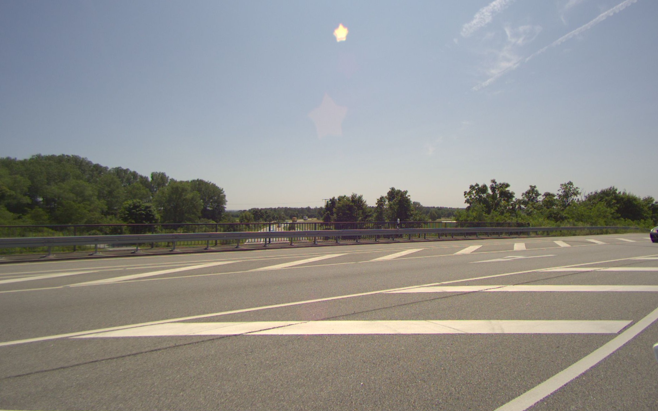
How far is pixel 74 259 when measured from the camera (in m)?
11.2

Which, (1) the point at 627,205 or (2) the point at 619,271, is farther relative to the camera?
(1) the point at 627,205

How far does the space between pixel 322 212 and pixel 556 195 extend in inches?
1361

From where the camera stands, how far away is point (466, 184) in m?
40.7

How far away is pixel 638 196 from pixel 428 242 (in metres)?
60.1

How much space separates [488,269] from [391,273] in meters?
2.59

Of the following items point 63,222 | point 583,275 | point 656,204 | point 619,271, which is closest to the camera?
point 583,275

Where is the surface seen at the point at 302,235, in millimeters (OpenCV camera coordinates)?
(-1425, 1536, 18613)

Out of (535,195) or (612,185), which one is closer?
(535,195)

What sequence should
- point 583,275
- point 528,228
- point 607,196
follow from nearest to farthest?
point 583,275, point 528,228, point 607,196

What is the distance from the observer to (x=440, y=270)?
856 cm

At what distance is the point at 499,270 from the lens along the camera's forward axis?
27.8ft

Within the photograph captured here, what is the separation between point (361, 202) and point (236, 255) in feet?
116

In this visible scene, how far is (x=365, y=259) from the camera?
10.7 m

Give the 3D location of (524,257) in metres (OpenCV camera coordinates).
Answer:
(6.38, 1.62, 11.16)

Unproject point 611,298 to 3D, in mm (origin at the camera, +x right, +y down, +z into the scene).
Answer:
(4851, 1534, 5852)

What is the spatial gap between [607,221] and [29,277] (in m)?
55.0

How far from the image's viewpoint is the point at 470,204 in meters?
34.4

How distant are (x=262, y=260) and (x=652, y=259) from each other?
11867 millimetres

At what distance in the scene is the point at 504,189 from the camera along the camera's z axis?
118ft

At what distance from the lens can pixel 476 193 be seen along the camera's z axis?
40801mm

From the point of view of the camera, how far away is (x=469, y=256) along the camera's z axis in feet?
37.9

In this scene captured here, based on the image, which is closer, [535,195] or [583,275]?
[583,275]
